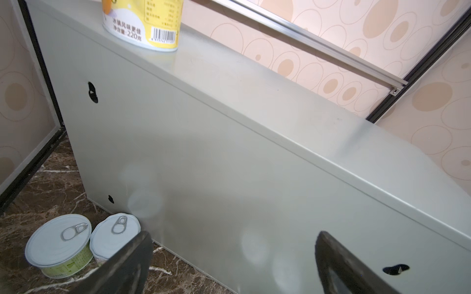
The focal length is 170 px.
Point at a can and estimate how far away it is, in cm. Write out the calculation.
Pixel: (58, 251)
Opposite edges: (46, 222), (78, 271)
Span in pixels = √((78 − 46)² + (271 − 222)²) = 59 px
True span ≈ 9.3 cm
Depth = focal length × true span / span in pixels = 170 × 9.3 / 59 = 26.8 cm
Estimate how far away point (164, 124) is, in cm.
18.0
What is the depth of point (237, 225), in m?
0.222
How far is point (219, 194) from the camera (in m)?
0.205
